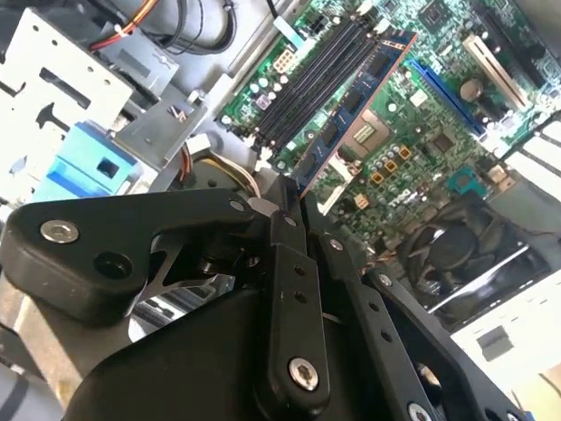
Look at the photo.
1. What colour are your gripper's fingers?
Black
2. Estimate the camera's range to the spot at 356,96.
Approx. 143 millimetres.
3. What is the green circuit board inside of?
The green circuit board is inside an open metal computer case.
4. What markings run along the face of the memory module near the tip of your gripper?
A row of dark rectangular chips
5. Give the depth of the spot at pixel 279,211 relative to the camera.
Approx. 121 millimetres.
